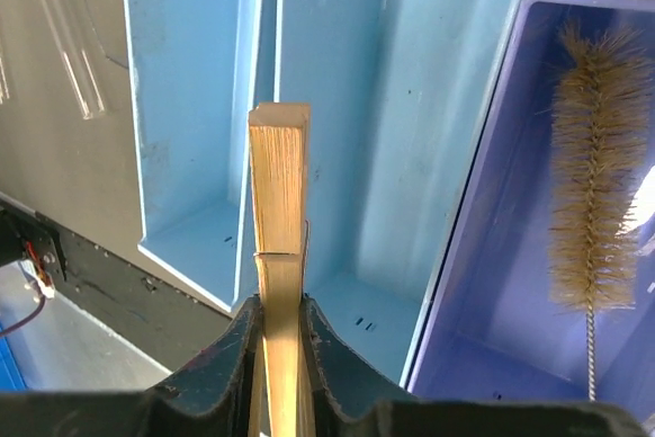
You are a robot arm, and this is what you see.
For a person standing opposite the camera and facing it, which side of the wooden test-tube clamp near [278, 124] is the brush near [601, 106] on from their point of view, right or left?

left

Which would survive longer if the image were gradually cropped from the left: the brush near [601, 106] or the wooden test-tube clamp near [278, 124]?

the brush

To push the purple-blue bin near [495, 342] off the farther of the photo's left and right edges, which side of it do I poke, right or left?

right

Is more or less of the purple-blue bin near [495, 342] found on the photo's right half than on its left half?

more

